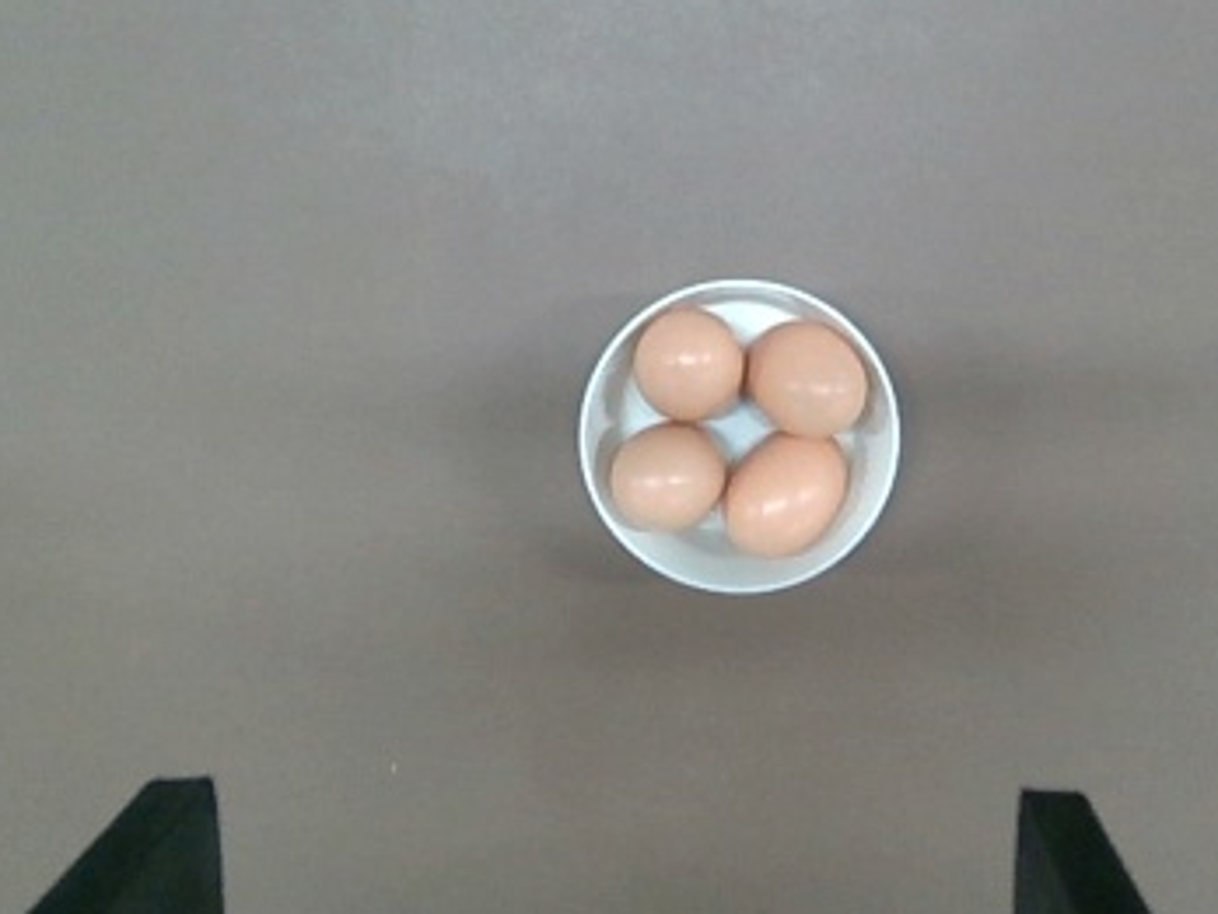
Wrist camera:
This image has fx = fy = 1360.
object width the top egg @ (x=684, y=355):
4.0 centimetres.
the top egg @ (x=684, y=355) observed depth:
49.6 centimetres.
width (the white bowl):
12.1 centimetres.
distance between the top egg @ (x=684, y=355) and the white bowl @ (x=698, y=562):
8.4 centimetres.
